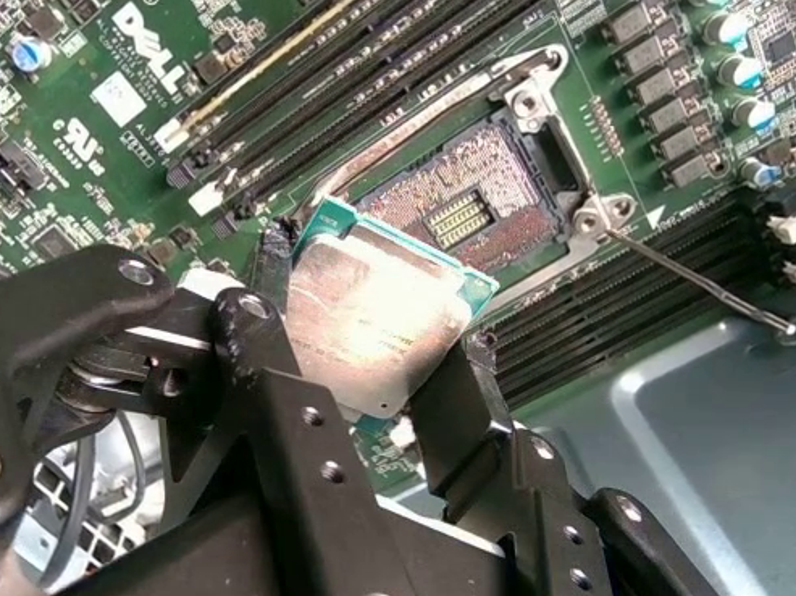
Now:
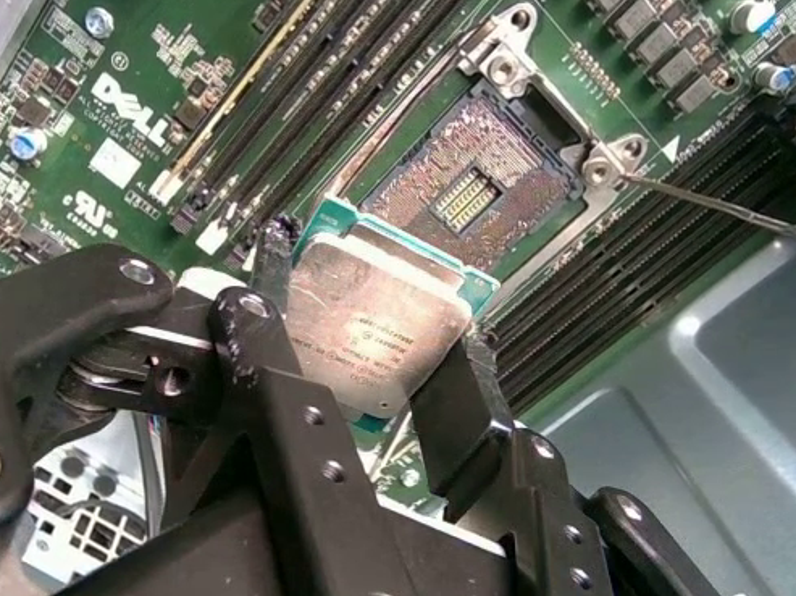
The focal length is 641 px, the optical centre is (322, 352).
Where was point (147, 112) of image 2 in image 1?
[166, 55]
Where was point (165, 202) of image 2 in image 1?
[166, 152]
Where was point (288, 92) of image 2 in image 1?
[315, 72]
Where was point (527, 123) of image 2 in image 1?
[534, 160]
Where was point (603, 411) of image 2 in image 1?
hidden
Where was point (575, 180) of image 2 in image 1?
[565, 224]
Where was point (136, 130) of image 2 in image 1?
[150, 70]
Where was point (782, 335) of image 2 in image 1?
[714, 408]
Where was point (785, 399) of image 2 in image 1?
[709, 467]
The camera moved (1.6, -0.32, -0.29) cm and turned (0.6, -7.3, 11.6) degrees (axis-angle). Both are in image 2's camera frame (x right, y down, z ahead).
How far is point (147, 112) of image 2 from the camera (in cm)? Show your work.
In image 1: (166, 55)
Lens distortion: small
Corrected for the turn = (166, 55) rotated by (-0.6, 7.3, -11.6) degrees = (197, 99)
Shift in x = 197 − 147 = 50 px
Pixels from centre = 197 − 322 = -125 px
Depth = (focal length × move right − pixels from centre × move ahead) / shift = (641 × 1.6 − (-125) × (-0.29)) / 50 = (1025.6 − 36.25) / 50 = 989.35 / 50 = 19.8 cm
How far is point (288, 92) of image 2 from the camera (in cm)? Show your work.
In image 1: (315, 72)
Lens distortion: small
Corrected for the turn = (315, 72) rotated by (-0.6, 7.3, -11.6) degrees = (341, 78)
Shift in x = 341 − 288 = 53 px
Pixels from centre = 341 − 322 = 19 px
Depth = (focal length × move right − pixels from centre × move ahead) / shift = (641 × 1.6 − 19 × (-0.29)) / 53 = (1025.6 − (-5.51)) / 53 = 1031.11 / 53 = 19.5 cm
